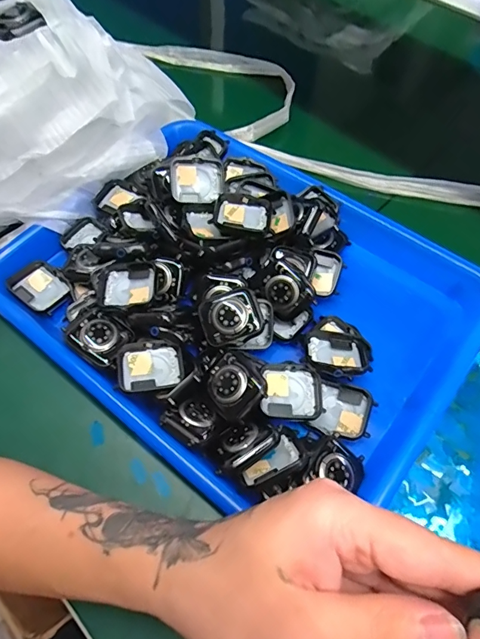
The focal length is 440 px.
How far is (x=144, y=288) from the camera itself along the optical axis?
1.053ft

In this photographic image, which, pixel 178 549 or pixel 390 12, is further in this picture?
pixel 390 12

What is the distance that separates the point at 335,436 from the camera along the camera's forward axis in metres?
0.282

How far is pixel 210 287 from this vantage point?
0.322 metres

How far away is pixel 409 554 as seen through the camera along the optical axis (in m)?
0.154

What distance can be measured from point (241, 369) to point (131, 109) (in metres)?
0.237

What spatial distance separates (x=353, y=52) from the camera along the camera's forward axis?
2.523 feet

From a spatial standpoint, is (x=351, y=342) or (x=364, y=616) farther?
(x=351, y=342)

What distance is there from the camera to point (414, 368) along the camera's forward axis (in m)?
0.325

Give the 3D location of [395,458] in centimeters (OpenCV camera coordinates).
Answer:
(9.5, 8.5, 26.8)

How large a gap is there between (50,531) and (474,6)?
0.729 metres

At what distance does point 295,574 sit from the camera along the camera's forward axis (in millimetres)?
164

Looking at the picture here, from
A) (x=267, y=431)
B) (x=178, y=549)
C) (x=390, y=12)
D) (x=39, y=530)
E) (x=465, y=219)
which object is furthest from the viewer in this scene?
(x=390, y=12)

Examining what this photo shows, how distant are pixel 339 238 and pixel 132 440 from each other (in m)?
0.227

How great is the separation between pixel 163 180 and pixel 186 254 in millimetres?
73

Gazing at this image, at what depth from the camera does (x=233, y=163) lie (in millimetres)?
394

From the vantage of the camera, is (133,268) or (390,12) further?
(390,12)

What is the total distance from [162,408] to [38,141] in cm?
21.7

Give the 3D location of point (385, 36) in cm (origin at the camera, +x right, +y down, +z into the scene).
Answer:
(25.1, -49.0, 75.8)

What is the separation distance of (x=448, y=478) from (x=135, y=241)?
272mm

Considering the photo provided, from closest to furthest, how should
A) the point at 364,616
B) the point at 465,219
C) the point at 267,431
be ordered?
the point at 364,616 < the point at 267,431 < the point at 465,219

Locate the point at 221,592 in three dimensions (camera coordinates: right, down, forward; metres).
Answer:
(-0.007, 0.103, 0.165)

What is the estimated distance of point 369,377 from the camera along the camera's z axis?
32.5cm
